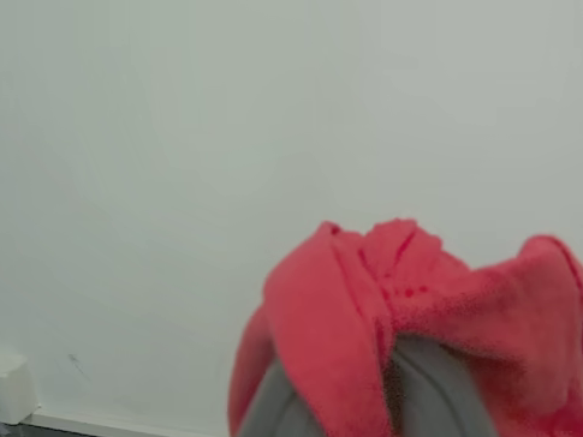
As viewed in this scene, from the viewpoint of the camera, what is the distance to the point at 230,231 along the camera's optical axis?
0.76 m

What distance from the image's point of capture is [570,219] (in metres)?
0.57

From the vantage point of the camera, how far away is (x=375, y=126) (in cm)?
63.0

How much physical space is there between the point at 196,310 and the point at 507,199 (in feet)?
1.46

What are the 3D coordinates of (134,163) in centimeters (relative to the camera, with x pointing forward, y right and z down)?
(78.8, -19.9, -7.0)

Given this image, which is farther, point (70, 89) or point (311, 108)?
point (70, 89)

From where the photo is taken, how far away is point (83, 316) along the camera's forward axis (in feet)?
3.02

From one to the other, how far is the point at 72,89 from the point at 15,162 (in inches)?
6.36

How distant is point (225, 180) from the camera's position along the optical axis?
0.74 m

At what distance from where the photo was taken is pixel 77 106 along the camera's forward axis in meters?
0.80

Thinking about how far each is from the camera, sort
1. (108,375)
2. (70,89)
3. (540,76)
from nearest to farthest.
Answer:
(540,76)
(70,89)
(108,375)

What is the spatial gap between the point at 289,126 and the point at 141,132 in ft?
0.67

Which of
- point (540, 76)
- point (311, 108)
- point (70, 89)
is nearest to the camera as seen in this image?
point (540, 76)

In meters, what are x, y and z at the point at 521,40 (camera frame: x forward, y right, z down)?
(0.539, 0.217, -0.172)

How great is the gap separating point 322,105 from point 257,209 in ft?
0.52

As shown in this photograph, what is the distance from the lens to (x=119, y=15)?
725 millimetres

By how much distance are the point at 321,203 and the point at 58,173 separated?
38.5cm

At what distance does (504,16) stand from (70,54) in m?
0.53

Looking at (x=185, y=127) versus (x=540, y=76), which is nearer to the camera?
(x=540, y=76)

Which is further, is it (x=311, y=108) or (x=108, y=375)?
(x=108, y=375)

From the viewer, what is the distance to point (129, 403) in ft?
3.08

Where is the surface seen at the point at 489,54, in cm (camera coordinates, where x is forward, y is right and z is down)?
(55.5, 19.1, -16.1)

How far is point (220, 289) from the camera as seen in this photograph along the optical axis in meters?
0.79
